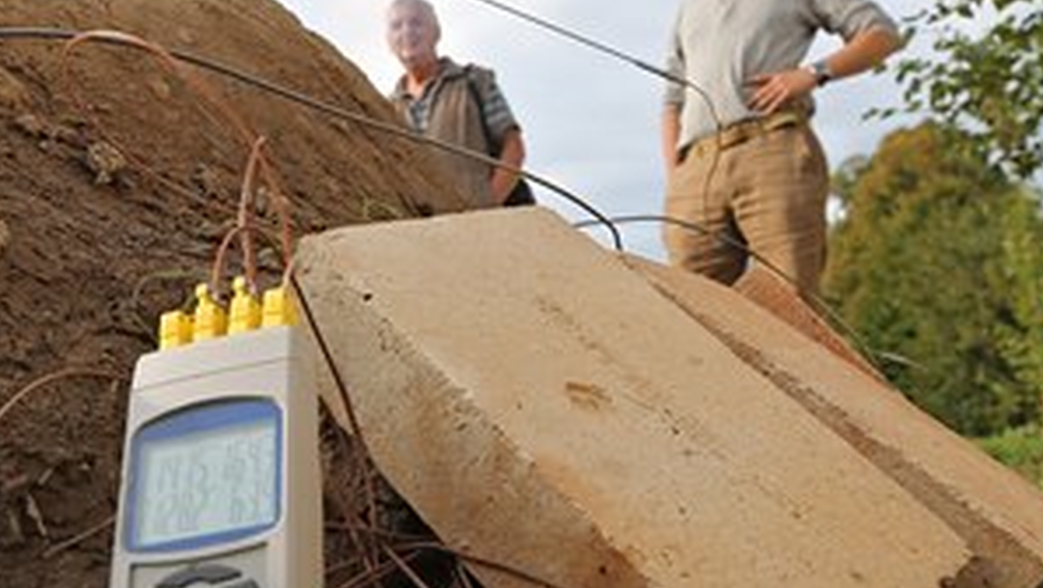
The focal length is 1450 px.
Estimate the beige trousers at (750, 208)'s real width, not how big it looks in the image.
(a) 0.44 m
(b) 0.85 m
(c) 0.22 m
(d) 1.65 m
(a)
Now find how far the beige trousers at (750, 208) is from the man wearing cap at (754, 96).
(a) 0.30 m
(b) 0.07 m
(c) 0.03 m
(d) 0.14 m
(a)
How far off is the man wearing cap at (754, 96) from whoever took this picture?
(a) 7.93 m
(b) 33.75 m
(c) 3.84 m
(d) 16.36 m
(c)
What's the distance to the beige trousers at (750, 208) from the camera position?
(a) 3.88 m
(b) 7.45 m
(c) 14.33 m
(a)
